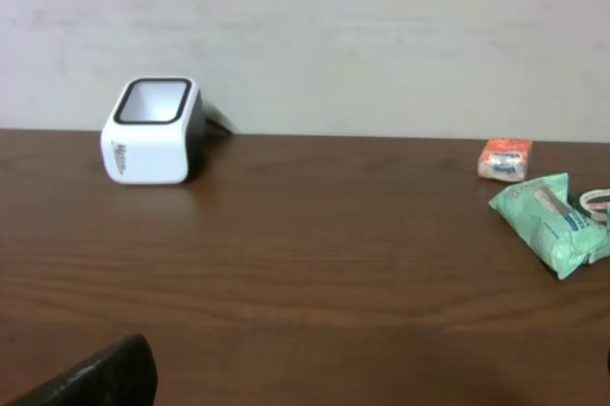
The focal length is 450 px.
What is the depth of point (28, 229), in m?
0.414
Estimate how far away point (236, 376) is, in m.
0.283
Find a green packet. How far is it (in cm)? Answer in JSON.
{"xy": [566, 239], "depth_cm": 36.5}
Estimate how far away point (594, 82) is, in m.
0.575
